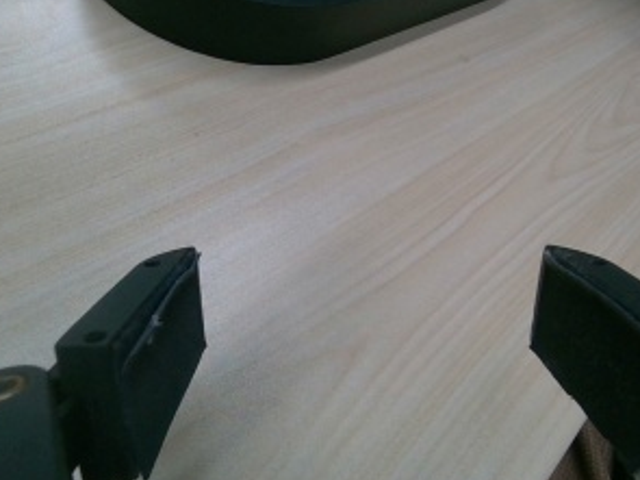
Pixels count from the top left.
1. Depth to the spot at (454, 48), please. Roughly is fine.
10 inches
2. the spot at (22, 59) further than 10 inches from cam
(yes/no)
No
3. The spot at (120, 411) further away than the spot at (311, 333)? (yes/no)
No
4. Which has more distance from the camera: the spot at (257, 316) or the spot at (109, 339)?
The spot at (257, 316)
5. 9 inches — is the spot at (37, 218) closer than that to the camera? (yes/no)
Yes
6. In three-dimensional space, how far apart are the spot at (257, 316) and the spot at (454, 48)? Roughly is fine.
8 inches
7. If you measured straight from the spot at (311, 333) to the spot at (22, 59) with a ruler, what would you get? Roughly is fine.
6 inches
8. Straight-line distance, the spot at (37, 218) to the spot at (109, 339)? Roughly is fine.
4 inches
